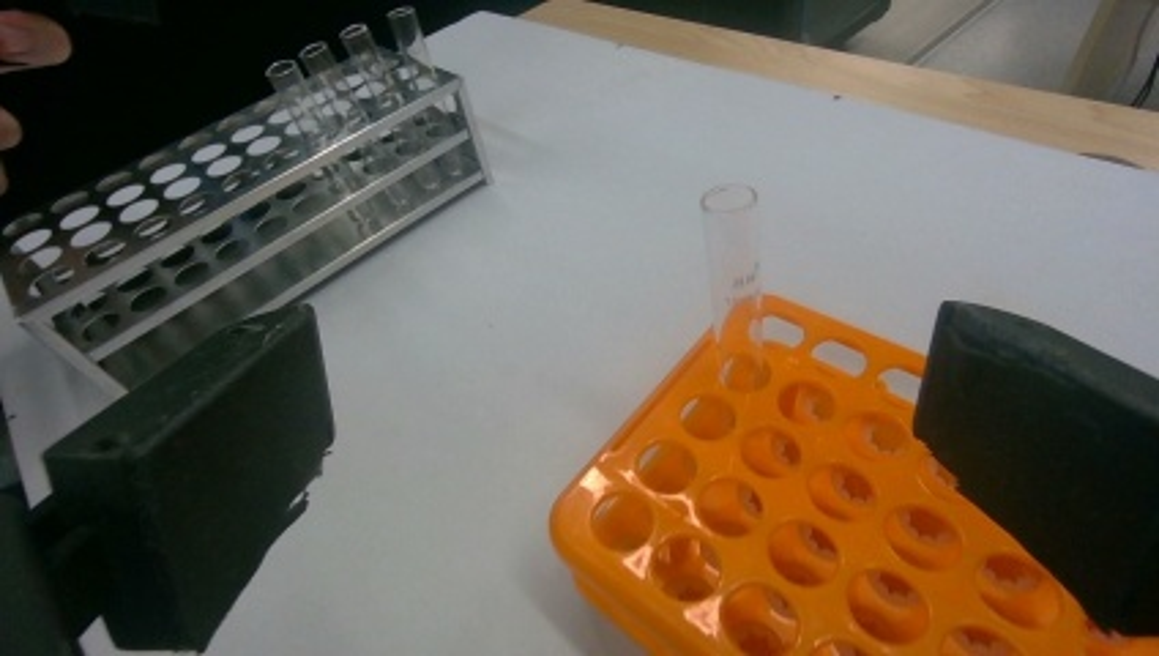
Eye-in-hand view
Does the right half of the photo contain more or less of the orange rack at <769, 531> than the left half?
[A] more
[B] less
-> [A]
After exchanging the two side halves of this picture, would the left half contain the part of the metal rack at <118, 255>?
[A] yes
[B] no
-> [B]
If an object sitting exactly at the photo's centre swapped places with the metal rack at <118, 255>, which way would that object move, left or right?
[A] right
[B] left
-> [B]
